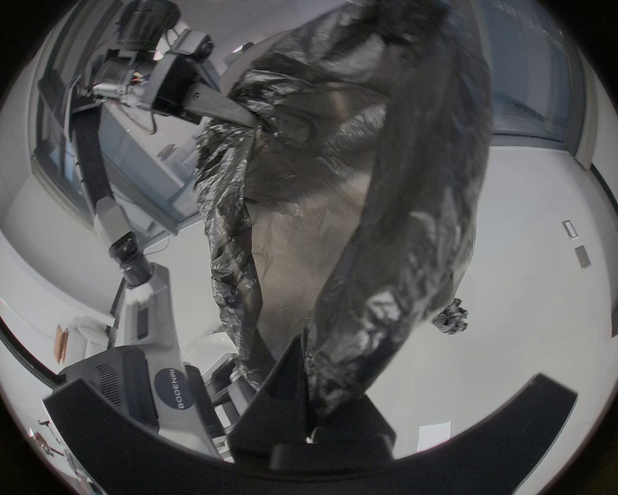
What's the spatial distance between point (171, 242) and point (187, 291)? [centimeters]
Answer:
103.2 cm
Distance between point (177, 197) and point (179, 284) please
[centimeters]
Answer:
89.5 cm
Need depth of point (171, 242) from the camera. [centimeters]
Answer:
164.7 cm
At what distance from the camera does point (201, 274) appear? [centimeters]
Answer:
107.6 cm
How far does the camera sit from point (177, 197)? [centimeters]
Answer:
139.1 cm
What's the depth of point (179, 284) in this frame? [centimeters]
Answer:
114.0 cm
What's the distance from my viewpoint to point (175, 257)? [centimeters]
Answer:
139.9 cm
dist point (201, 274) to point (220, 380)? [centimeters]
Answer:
84.2 cm
